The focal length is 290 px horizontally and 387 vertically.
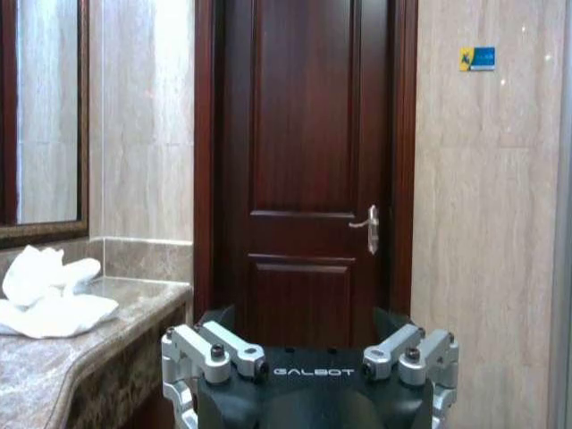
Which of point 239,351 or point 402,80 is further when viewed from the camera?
point 402,80

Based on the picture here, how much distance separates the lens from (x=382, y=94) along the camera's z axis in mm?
1153

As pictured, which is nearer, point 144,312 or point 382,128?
point 144,312

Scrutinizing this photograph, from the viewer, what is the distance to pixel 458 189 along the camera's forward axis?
105.0 centimetres

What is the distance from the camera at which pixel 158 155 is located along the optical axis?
113.0 centimetres

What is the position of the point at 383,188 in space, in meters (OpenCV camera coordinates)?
(0.373, -0.089, 1.157)

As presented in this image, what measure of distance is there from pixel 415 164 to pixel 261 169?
0.591 m

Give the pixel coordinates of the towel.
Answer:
(49, 294)

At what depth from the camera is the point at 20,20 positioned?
1.139 m

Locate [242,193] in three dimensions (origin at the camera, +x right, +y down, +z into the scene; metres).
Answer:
(-0.197, -0.076, 1.203)

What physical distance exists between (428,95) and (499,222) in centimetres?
42.9

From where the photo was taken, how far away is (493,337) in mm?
1047

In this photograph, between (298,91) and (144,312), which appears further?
(298,91)

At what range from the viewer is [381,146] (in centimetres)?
115.9

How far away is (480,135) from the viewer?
1042 millimetres

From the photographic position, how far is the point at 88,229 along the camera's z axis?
3.419 ft

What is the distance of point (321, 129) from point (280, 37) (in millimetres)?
326

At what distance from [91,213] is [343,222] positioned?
974 millimetres
